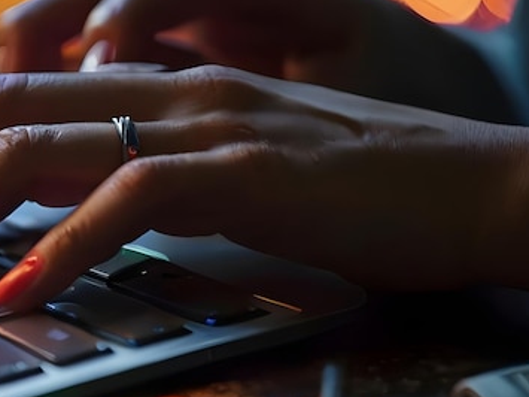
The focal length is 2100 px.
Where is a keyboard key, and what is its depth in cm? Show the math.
Position in the image: (187, 293)
Edges: (115, 273), (264, 314)
Apparent size = √((264 - 115)² + (314 - 273)²) = 155 px
Real size ≈ 2.8 cm
Distance = focal length · real size / apparent size = 2100 · 2.8 / 155 = 37.9 cm
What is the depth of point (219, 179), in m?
0.39
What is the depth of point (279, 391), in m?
0.36
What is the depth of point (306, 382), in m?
0.36
